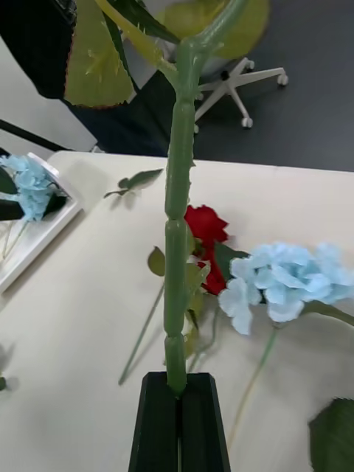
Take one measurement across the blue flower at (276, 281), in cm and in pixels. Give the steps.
Physical size ≈ 14.8 cm
Endpoints: (220, 303), (339, 258)
Size in pixels = √((339 - 220)² + (303 - 258)²) = 127 px
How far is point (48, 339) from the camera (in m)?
0.572
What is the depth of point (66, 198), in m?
0.818
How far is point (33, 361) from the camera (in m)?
0.557
